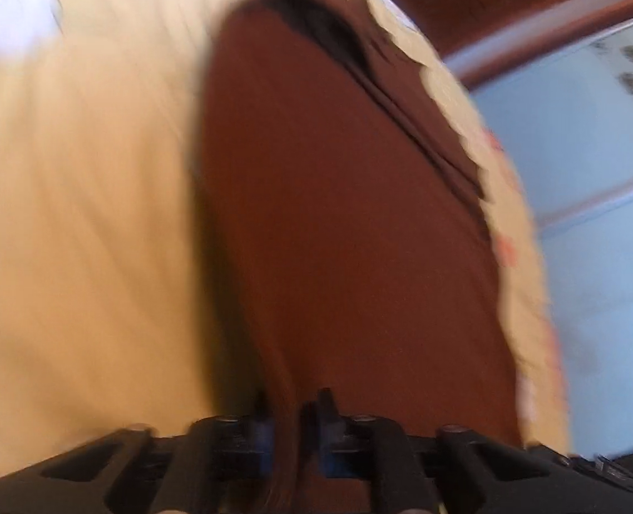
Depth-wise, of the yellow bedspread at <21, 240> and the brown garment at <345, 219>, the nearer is the yellow bedspread.
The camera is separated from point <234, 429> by 95 millimeters.
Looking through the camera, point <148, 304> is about 121 millimeters away.
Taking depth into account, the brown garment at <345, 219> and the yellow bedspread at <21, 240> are 164 millimeters apart.
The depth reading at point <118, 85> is 144 millimeters.
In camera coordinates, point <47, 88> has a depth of 115 millimeters.
